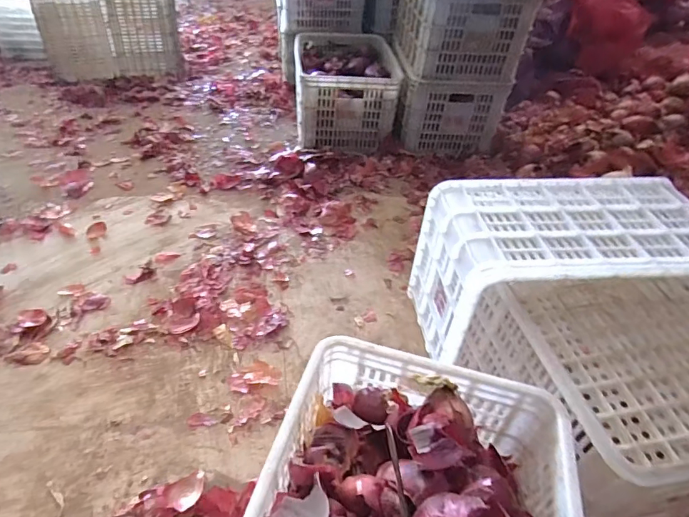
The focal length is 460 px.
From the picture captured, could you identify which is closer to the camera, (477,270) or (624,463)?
(624,463)

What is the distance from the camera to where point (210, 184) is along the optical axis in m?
1.290

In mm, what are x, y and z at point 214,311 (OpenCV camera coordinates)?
(-289, 118, 1001)

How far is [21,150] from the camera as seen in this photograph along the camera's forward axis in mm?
1251

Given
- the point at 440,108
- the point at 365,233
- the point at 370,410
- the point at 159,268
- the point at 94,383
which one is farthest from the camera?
the point at 440,108

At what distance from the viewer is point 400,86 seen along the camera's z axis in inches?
54.66

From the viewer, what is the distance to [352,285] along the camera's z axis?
112.0 cm

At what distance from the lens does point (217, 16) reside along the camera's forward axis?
2047mm

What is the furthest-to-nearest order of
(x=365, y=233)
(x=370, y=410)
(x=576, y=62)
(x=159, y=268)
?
(x=576, y=62) > (x=365, y=233) > (x=159, y=268) > (x=370, y=410)

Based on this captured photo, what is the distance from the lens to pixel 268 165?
1362 mm

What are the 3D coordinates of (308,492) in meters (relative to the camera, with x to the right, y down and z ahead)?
(-0.046, 0.289, 0.565)

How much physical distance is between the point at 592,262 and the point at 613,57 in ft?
3.984

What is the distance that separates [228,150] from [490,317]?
0.974 metres

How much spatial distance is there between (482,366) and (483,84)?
848 millimetres

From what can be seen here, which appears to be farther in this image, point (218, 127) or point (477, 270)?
point (218, 127)

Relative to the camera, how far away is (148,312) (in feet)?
3.194

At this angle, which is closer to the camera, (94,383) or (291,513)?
(291,513)

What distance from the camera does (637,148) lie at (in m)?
1.324

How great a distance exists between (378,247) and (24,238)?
0.871m

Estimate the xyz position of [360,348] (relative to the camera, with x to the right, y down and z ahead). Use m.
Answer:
(0.022, 0.132, 0.678)

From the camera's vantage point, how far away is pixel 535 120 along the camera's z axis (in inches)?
58.80

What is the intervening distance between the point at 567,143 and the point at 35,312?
4.774ft

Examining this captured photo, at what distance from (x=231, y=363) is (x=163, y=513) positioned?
0.298m
